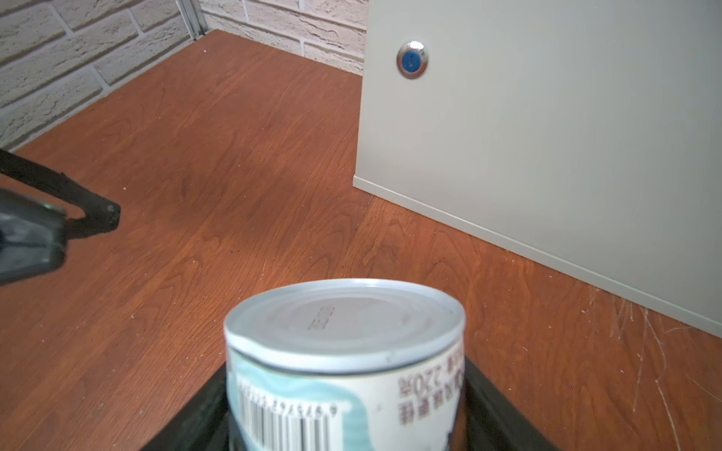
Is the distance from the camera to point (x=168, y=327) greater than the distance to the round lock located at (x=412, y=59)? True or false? true
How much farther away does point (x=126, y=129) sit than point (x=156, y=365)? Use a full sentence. The additional distance from the camera to point (x=126, y=129), beyond point (x=156, y=365), is 0.170 metres.
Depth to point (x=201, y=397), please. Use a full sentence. The camera is separated from point (x=201, y=397) by 0.072 metres.
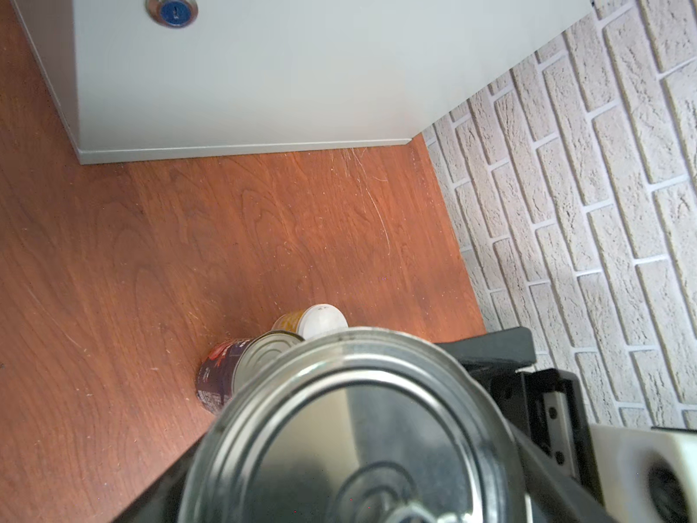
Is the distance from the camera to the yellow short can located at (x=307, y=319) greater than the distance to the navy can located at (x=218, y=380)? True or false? true
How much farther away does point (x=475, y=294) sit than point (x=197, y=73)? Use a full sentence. The additional distance from the camera to point (x=475, y=294), beyond point (x=197, y=73), is 0.459 metres.
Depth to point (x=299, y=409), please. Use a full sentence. The camera is separated from point (x=299, y=409) by 0.072 metres.
